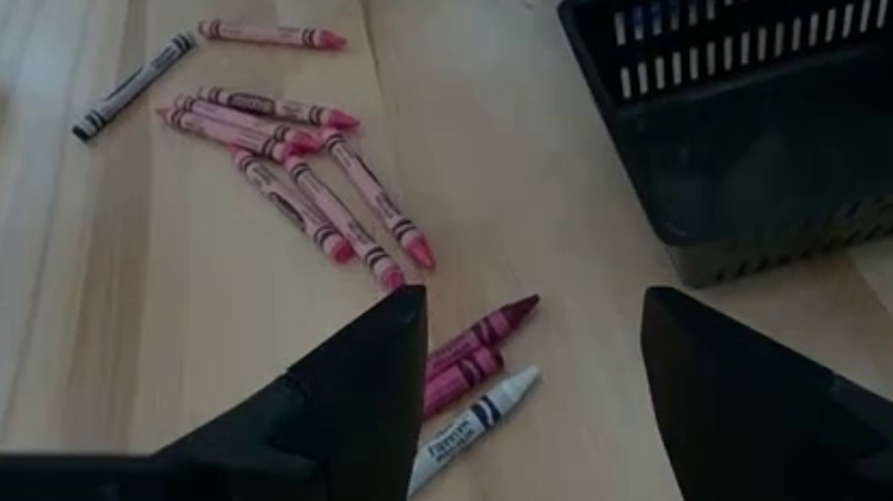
If you widened the canvas to add room next to the silvery-grey crayon at (485, 413) on the side away from the pink crayon at (323, 195), which edge would you extend, right or left?
Answer:
right
Which side of the silvery-grey crayon at (485, 413) is the midpoint between the pink crayon at (323, 195) and the silvery-grey crayon at (485, 413), left or right?
Answer:
left
